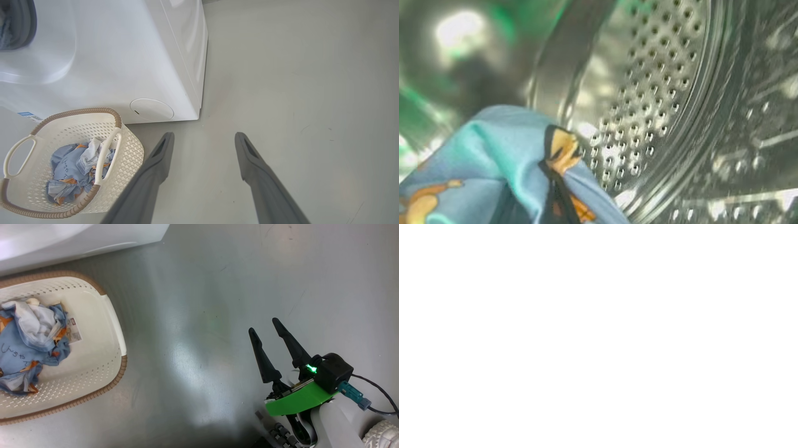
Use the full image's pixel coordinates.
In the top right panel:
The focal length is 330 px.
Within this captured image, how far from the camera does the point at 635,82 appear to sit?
343 mm

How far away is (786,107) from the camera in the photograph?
0.305 metres

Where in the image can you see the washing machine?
[650,58]

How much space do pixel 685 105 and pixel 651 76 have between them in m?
0.053

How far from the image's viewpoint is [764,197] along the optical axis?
0.989ft

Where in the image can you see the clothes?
(491, 175)

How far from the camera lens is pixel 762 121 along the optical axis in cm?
32.5

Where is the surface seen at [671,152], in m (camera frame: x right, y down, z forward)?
(0.078, 0.046, 0.376)

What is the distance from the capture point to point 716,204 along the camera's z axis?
33.7cm

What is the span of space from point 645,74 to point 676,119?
62 millimetres

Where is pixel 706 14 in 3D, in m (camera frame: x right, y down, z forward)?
(0.100, -0.091, 0.330)

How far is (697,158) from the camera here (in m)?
0.373

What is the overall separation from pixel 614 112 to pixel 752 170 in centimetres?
13.6

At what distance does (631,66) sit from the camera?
0.334m

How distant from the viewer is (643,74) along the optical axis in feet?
1.121
